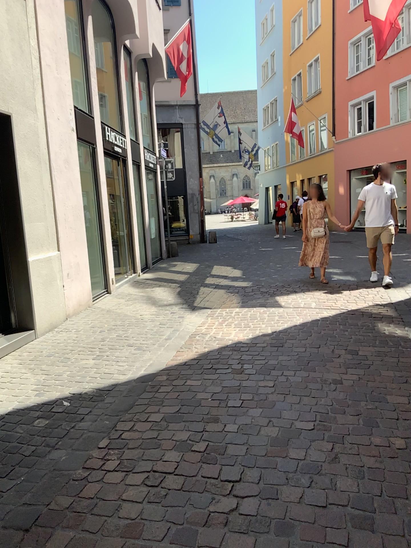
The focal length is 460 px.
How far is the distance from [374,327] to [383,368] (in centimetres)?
119

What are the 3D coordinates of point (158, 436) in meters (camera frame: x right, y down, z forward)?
(-0.28, 0.97, 2.71)

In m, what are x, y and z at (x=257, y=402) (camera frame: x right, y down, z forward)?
(0.34, 0.87, 3.08)

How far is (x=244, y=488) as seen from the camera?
2174 millimetres

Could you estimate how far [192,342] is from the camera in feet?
16.2

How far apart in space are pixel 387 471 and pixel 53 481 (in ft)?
5.56

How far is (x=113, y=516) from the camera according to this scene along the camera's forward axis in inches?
80.9

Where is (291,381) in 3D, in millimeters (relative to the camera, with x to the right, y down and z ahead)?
(632, 809, 3412)

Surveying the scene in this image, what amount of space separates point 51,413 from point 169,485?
125cm

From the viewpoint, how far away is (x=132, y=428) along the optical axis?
286cm

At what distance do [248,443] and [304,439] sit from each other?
12.4 inches

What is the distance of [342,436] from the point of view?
2.59 m

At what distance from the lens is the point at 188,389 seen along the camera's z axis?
3.38m

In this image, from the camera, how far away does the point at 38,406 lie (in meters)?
3.19

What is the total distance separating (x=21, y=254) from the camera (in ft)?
16.3

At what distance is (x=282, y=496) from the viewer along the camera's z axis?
2.10 meters
